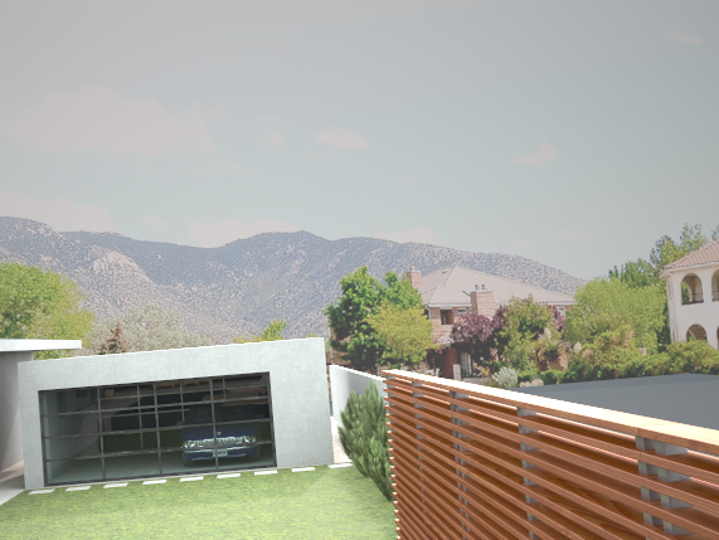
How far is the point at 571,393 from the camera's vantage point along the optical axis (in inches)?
1911

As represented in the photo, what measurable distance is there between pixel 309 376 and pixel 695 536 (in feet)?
69.7

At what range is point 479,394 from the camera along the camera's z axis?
21.2ft

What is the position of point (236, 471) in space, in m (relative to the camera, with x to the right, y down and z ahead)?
(-2.73, 4.44, 24.43)

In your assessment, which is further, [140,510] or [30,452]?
[30,452]

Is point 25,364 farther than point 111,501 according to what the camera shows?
Yes

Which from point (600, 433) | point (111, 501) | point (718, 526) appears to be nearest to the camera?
point (718, 526)

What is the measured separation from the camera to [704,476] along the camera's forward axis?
3335 mm

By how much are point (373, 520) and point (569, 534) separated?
1203 cm

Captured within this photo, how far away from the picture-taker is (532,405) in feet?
17.3

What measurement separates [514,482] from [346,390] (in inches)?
1043

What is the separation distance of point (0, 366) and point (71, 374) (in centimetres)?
577

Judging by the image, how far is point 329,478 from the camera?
22.0m

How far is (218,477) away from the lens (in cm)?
2356

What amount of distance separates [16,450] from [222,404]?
8.77m

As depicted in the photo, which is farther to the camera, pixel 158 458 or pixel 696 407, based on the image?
pixel 696 407

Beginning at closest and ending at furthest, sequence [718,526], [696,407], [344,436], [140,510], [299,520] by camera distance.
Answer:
[718,526] → [299,520] → [140,510] → [344,436] → [696,407]

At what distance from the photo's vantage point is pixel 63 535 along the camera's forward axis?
1717 cm

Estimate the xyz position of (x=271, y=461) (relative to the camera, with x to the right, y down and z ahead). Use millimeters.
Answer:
(-1968, 4253, 24668)

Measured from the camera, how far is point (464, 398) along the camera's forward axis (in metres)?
7.33

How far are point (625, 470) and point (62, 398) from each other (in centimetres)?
2169

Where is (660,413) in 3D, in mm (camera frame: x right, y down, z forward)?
(9466, 4550, 36129)

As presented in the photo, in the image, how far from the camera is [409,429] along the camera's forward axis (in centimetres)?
944
